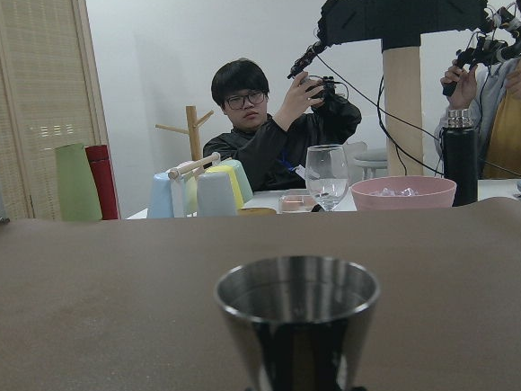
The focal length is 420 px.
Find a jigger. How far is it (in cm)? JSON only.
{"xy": [296, 311], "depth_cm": 14.3}
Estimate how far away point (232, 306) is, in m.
0.130
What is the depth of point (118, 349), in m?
0.313
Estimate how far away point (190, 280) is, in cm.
43.0
